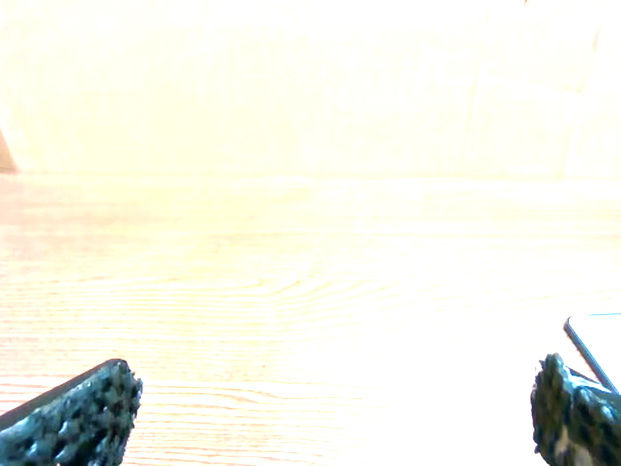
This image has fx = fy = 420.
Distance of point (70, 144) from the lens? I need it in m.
0.639 m
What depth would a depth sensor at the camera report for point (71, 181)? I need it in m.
0.636 m
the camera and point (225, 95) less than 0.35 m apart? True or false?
false
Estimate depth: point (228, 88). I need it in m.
0.577 m
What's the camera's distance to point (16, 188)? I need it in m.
0.625 m
